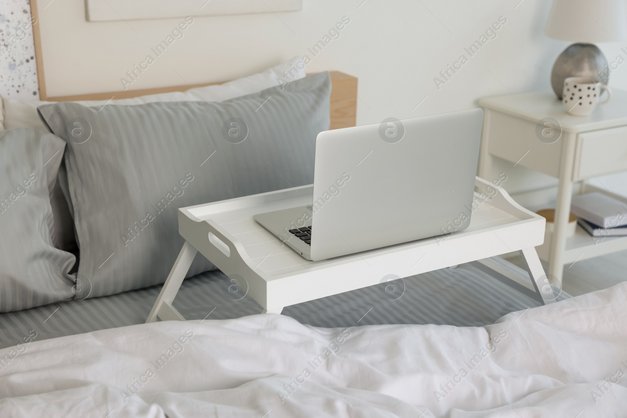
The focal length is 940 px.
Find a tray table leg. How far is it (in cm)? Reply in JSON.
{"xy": [174, 280], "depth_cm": 173.8}
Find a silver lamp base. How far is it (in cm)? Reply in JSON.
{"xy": [578, 66], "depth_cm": 249.5}
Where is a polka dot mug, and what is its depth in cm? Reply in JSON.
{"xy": [582, 95], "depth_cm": 242.7}
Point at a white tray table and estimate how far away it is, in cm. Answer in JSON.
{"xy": [347, 271], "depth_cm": 154.5}
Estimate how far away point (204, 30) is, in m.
2.180
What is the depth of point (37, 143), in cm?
178.0
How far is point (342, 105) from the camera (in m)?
2.332
